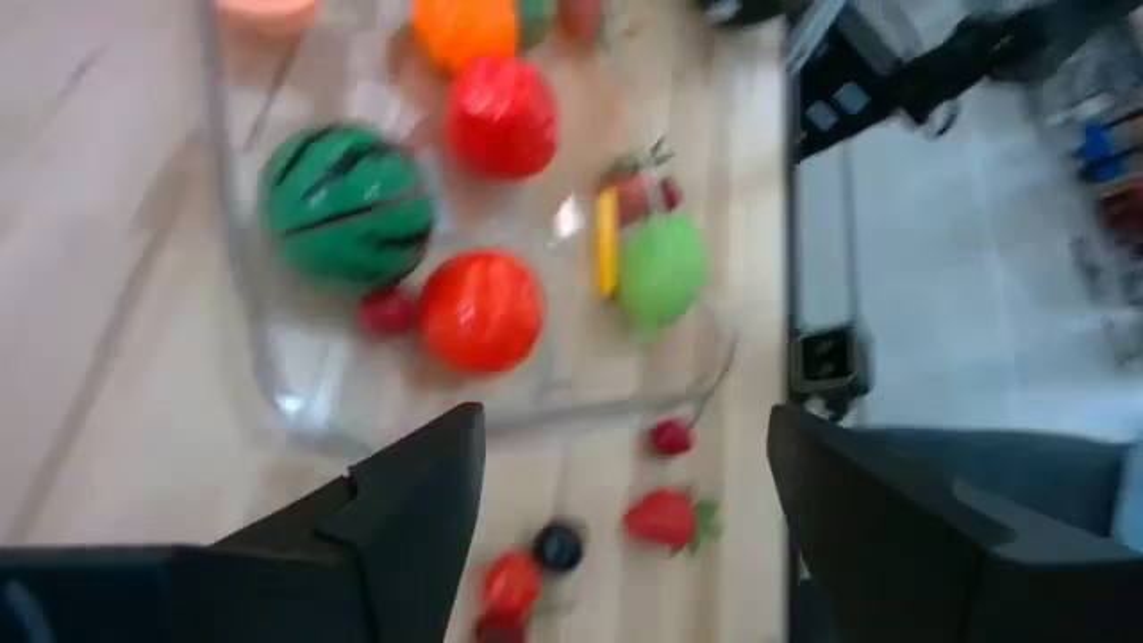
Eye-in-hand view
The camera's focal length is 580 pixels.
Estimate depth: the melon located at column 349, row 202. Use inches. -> 7.7 inches.
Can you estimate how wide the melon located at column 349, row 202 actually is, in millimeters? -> 56 millimeters.
